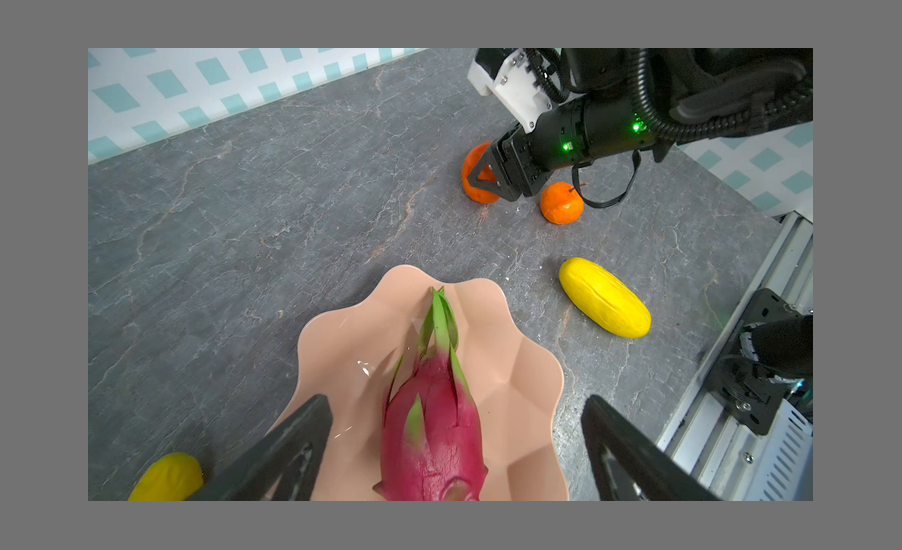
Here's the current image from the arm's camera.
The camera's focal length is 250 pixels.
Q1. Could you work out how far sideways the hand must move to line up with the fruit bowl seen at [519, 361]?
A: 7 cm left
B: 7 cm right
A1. B

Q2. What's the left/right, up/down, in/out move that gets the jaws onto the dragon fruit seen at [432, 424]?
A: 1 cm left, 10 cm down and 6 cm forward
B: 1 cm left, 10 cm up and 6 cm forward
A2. A

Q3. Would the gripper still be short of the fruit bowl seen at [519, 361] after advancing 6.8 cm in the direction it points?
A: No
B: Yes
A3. B

